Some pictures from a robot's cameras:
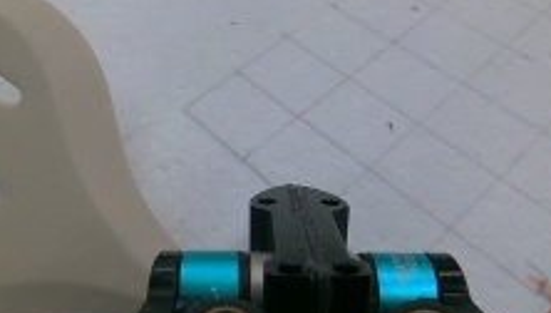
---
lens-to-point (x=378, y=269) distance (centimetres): 7.8
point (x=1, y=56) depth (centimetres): 10.3
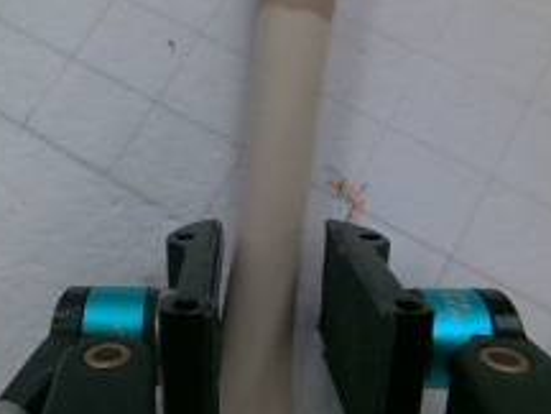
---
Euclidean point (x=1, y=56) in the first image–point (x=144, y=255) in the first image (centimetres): 4.8
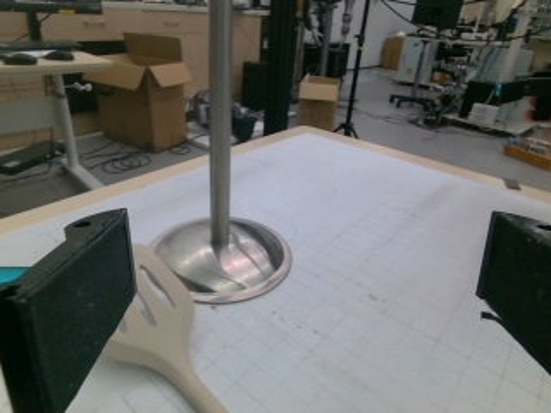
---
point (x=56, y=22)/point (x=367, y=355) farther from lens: point (x=56, y=22)
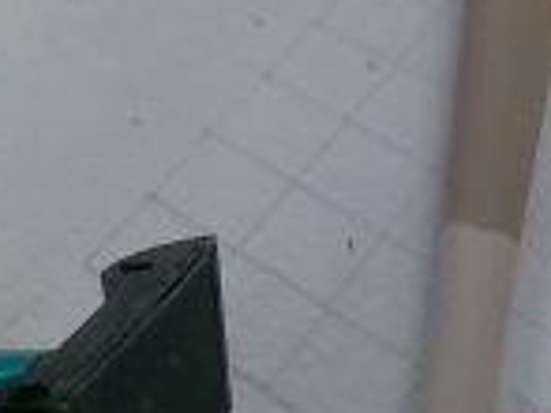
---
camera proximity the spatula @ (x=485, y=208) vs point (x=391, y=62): spatula @ (x=485, y=208)
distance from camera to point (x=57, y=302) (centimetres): 17.4
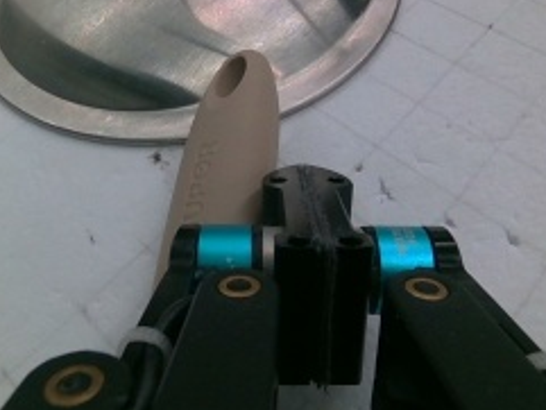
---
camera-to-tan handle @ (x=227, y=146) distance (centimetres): 10.0
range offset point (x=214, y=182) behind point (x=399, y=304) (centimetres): 3.2
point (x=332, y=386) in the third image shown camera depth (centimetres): 26.4
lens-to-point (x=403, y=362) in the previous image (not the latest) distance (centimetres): 15.4
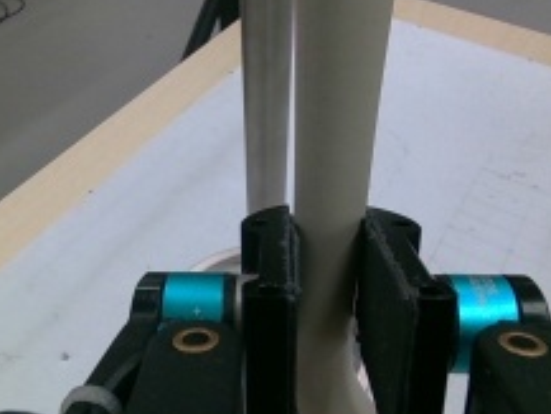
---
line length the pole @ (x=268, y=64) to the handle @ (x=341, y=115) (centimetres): 12.0
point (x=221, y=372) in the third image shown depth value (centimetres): 26.6
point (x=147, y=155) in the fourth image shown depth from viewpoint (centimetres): 19.1
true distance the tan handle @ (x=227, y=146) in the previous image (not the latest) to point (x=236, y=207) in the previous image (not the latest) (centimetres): 1.4
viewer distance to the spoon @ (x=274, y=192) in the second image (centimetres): 11.8
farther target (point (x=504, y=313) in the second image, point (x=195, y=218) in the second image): point (x=195, y=218) in the second image
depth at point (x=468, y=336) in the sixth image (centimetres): 7.8
